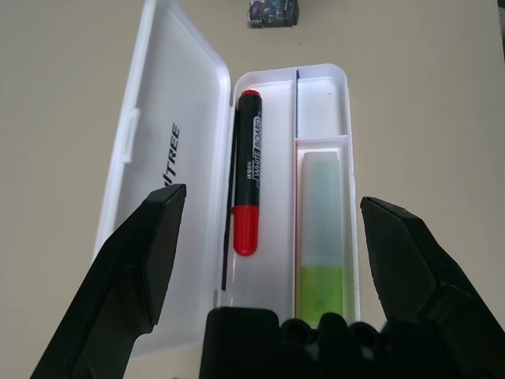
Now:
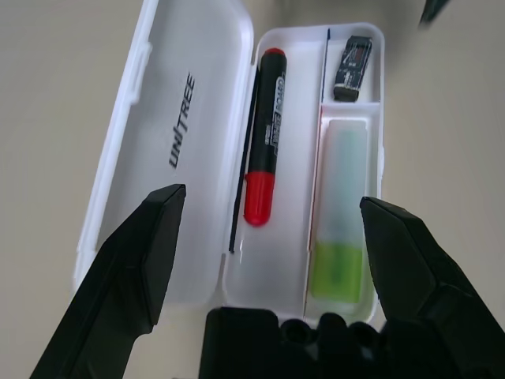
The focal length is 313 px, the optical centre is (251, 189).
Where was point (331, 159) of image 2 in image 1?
[309, 188]
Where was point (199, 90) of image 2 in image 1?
[184, 137]
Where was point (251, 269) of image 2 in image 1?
[244, 296]
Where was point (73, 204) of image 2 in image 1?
[72, 247]
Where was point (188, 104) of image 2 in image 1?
[174, 151]
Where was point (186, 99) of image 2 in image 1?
[173, 147]
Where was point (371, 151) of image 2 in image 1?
[344, 179]
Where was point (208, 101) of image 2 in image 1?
[193, 145]
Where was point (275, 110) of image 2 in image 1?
[255, 147]
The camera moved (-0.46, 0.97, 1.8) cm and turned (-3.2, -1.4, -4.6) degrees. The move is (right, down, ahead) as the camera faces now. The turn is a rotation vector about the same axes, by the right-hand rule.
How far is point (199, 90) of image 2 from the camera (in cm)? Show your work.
Match in image 1: (184, 137)
Lens distortion: small
Without the rotation = (184, 137) rotated by (3.2, 1.4, 4.6) degrees = (196, 114)
Disparity in y = 114 - 90 = 24 px
Pixels from centre = 114 - 189 = -75 px
Depth = (focal length * move down - pixels from centre * move ahead) / disparity = (313 * 0.97 - (-75) * 1.8) / 24 = (303.61 - (-135)) / 24 = 438.61 / 24 = 18.3 cm
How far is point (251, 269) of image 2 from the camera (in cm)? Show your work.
Match in image 1: (244, 296)
Lens distortion: small
Without the rotation = (244, 296) rotated by (3.2, 1.4, 4.6) degrees = (244, 276)
Disparity in x = 244 - 251 = -7 px, too small to triangulate
Depth by eye ≈ 18.8 cm
